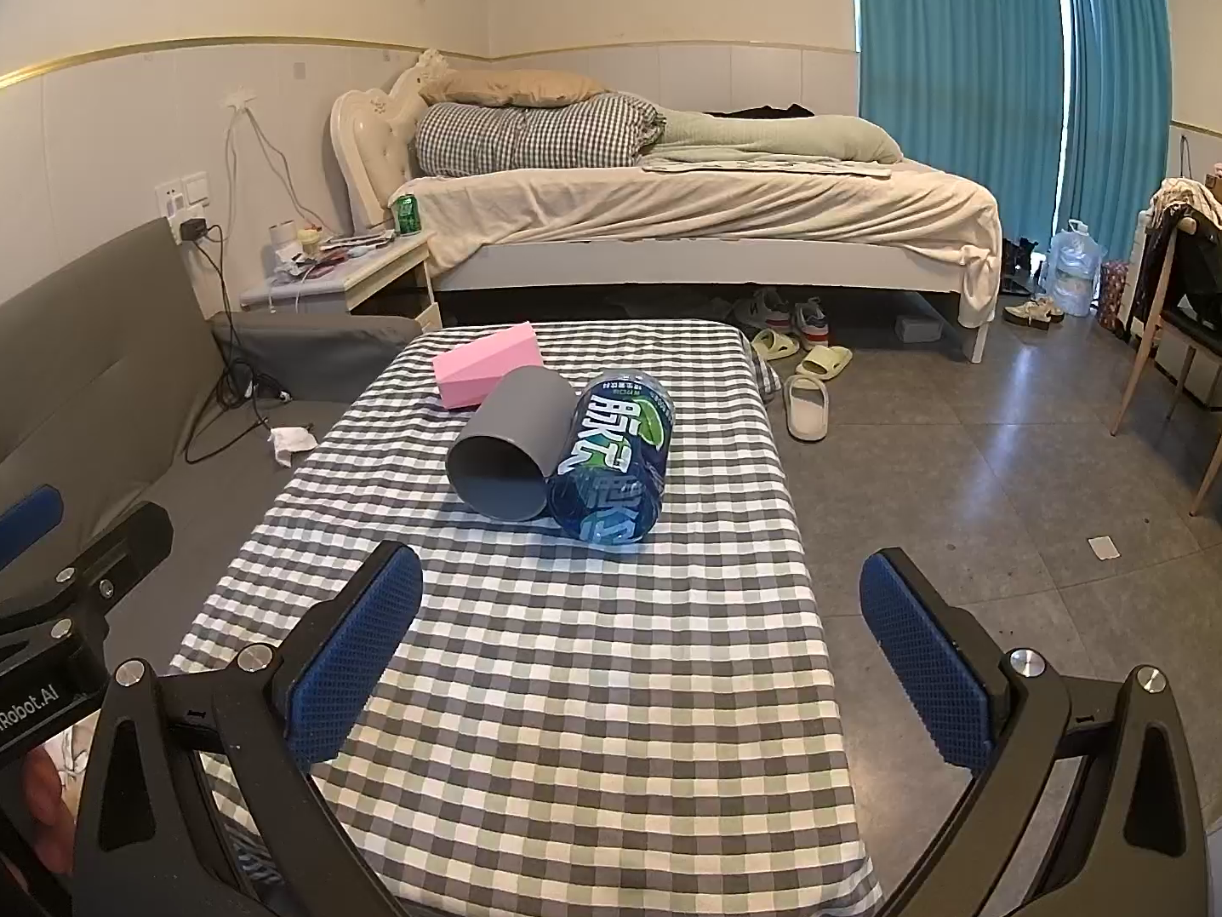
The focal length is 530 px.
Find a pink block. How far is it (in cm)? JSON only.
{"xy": [467, 370], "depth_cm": 43.6}
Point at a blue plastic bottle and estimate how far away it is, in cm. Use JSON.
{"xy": [609, 474], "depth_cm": 28.4}
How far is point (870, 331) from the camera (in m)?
1.774
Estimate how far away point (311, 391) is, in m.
0.889
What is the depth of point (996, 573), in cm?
81.9
